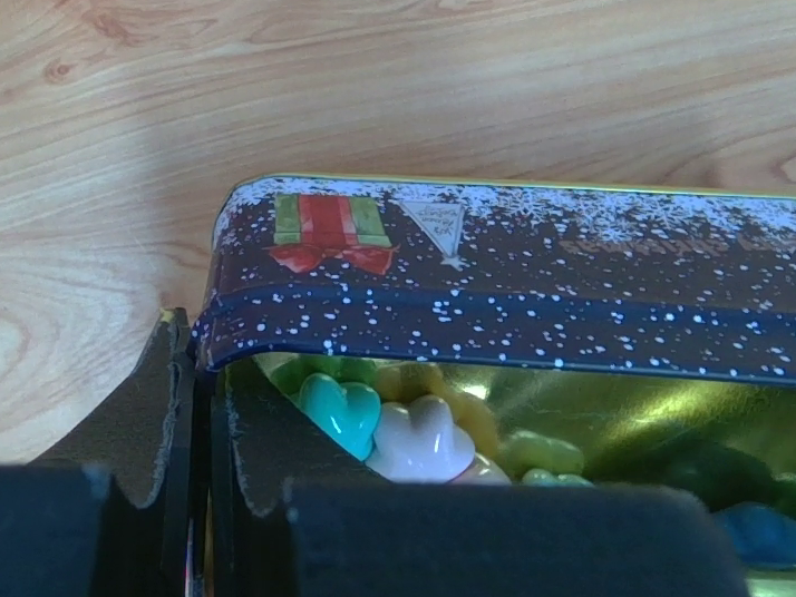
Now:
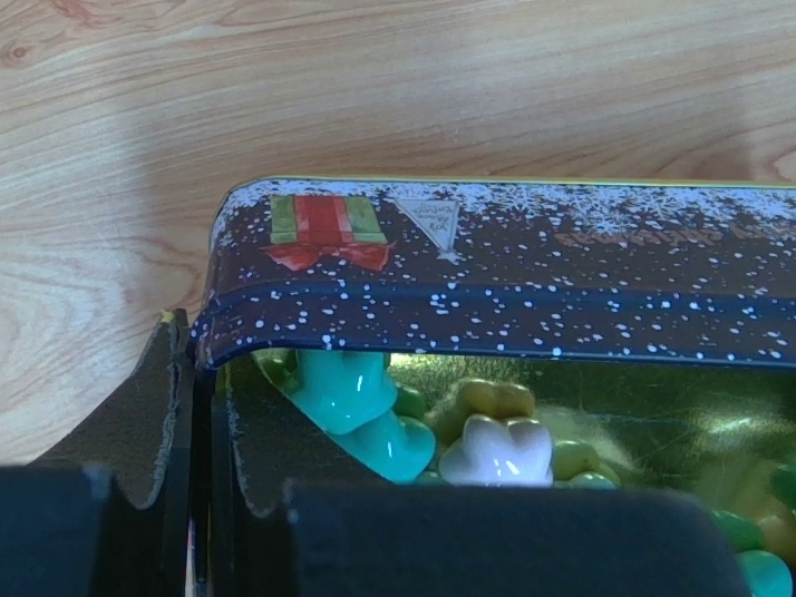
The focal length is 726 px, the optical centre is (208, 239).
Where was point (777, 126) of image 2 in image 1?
[782, 131]
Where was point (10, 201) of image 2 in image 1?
[52, 208]
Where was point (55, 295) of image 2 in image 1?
[93, 298]
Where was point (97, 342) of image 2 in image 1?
[133, 343]
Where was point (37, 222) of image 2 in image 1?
[77, 228]
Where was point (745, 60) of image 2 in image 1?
[748, 69]
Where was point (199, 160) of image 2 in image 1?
[230, 169]
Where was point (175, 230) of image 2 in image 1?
[208, 234]
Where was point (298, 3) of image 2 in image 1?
[322, 22]
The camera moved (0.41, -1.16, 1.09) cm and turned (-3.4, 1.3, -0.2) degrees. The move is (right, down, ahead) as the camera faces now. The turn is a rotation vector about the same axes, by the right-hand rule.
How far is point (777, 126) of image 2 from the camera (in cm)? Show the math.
Match in image 1: (782, 131)
Lens distortion: too large to triangulate
Depth by eye ≈ 19.6 cm
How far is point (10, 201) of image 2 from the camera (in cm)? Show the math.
Match in image 1: (52, 208)
Lens distortion: small
Without the rotation = (52, 208) rotated by (3.4, -1.3, 0.2) degrees = (34, 164)
Disparity in y = 164 − 201 = -37 px
Pixels from centre = 164 − 239 = -75 px
Depth = (focal length × move down − pixels from centre × move ahead) / disparity = (726 × (-1.16) − (-75) × 1.09) / (-37) = (-842.16 − (-81.75)) / (-37) = -760.41 / (-37) = 20.6 cm
